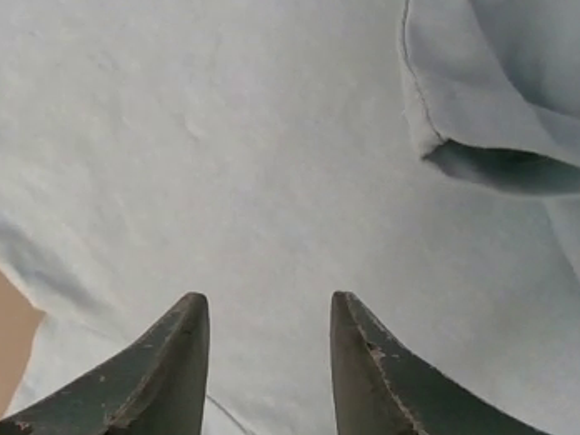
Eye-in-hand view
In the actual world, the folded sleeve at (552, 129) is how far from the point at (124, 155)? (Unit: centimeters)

16.9

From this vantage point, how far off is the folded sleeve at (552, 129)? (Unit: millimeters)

190

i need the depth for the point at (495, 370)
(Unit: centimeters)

23.3

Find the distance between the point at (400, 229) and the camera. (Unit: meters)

0.236

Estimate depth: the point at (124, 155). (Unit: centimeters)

27.4

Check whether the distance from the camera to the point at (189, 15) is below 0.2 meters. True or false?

False.

